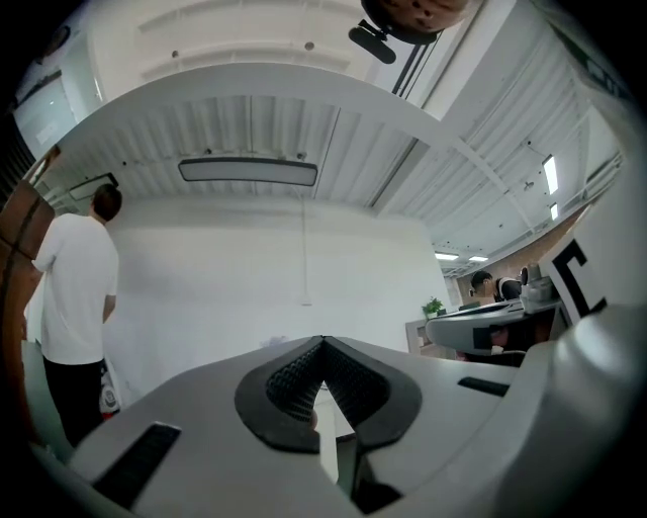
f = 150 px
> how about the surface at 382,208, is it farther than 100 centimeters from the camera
Yes
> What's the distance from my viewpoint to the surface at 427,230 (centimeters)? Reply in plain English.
Looking through the camera, the surface at 427,230 is about 229.7 centimeters away.
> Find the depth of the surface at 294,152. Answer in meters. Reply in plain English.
The range from the camera to the surface at 294,152 is 1.298 meters.
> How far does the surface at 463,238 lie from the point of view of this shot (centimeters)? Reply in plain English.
The surface at 463,238 is at a depth of 301.0 centimeters.
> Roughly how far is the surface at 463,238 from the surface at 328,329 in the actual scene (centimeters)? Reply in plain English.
The distance separating the surface at 463,238 and the surface at 328,329 is roughly 403.5 centimeters.
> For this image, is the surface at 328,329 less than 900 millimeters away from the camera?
No
